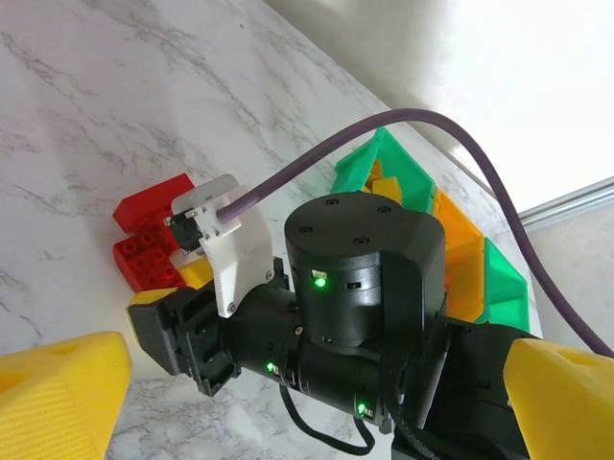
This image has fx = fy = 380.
Input: How much distance separates the camera from pixel (527, 327), in m? Tell me briefly.
Output: Its depth is about 0.54 m.
Input: Depth to pixel (366, 239), please. Measure in m. Tell me briefly.
Output: Maybe 0.15 m.
Input: Pixel (577, 380) from pixel (366, 239), distance, in m? Tell me briefly.
Output: About 0.09 m, straight-line.
Input: What's the z-distance of pixel (577, 380) from the camera, in m? Tell me briefly.
Output: 0.07 m.
Input: How much larger is the depth of pixel (388, 163) than that of pixel (110, 148), in m? Tell me briefly.
Output: Around 0.18 m deeper.
Input: What's the camera's distance to pixel (259, 437), in m? Tell me briefly.
Output: Roughly 0.32 m.
